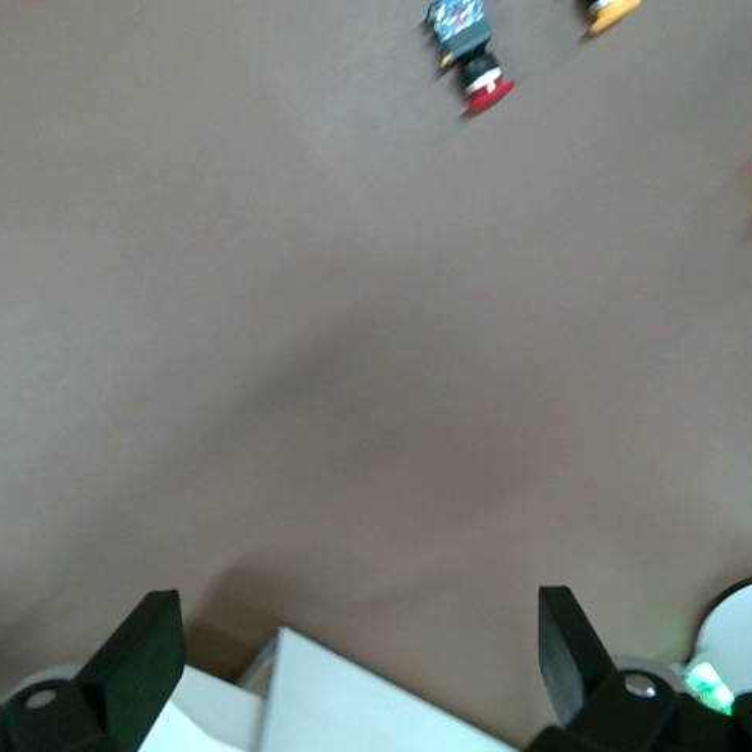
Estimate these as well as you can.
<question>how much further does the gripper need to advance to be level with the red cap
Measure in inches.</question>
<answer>12.3 in</answer>
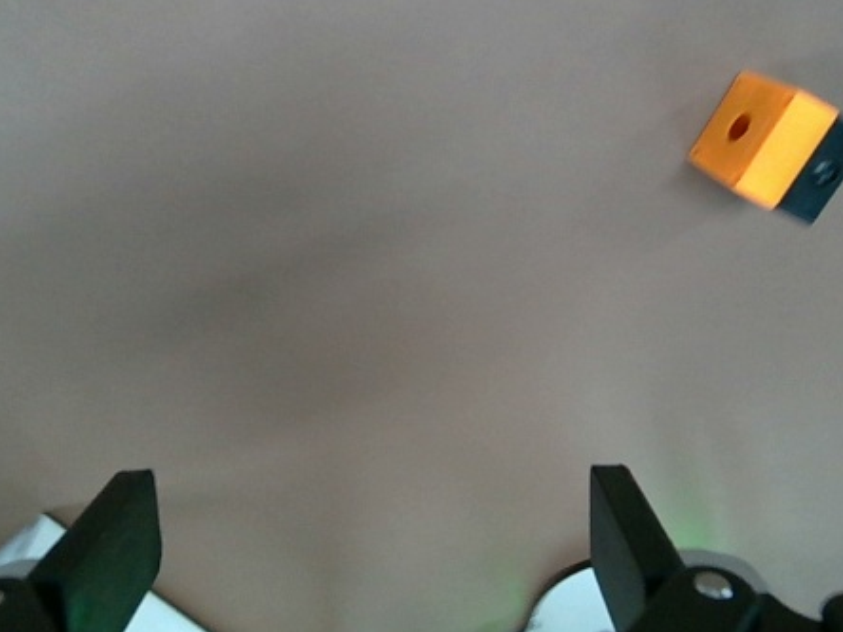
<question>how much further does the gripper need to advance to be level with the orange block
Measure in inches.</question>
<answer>12.5 in</answer>
